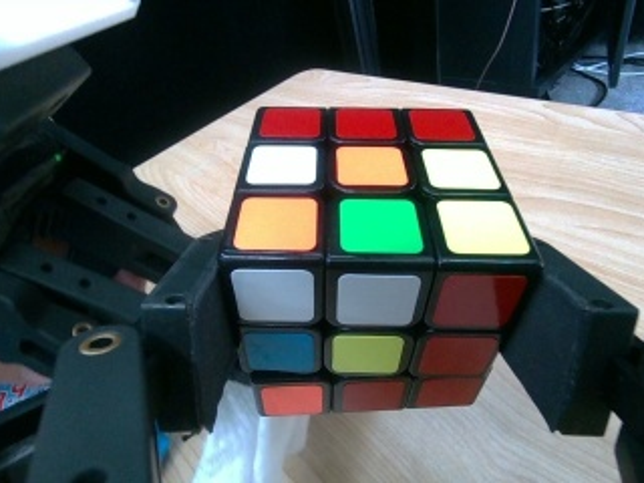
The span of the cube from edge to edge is 5.5 centimeters.
